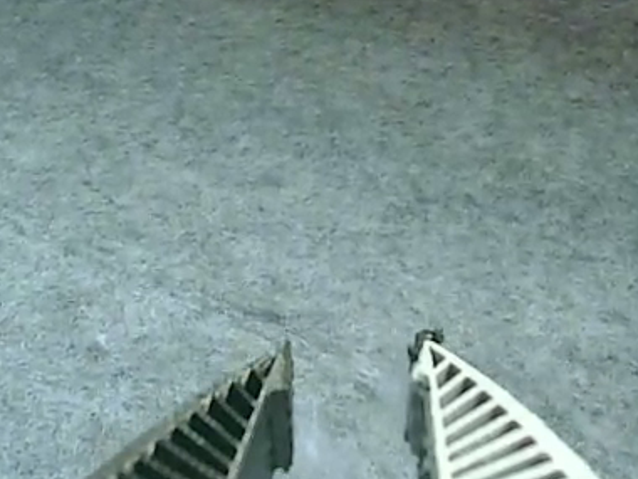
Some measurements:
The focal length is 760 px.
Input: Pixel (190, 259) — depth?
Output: 11.0 in or so.
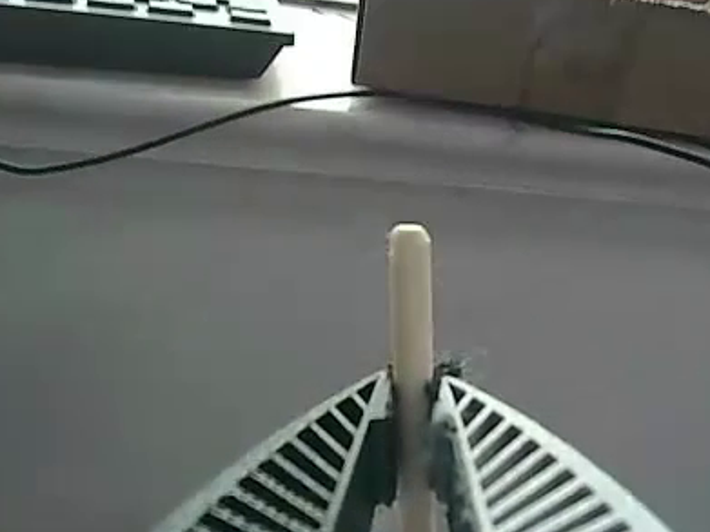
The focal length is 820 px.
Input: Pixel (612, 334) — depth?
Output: 15.1 in or so.
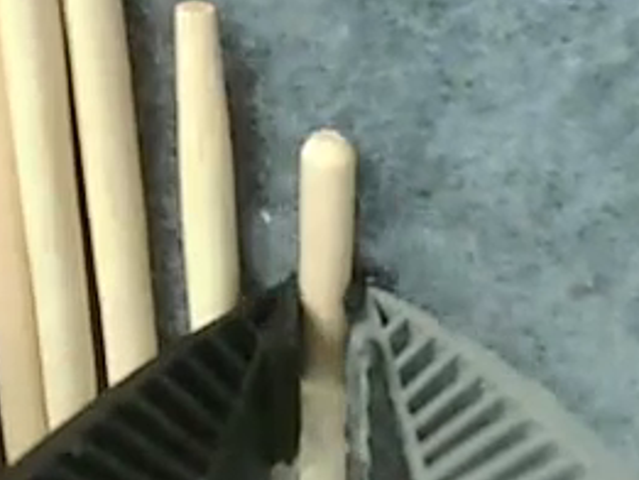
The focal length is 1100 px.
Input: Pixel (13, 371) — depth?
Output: 5.2 in or so.
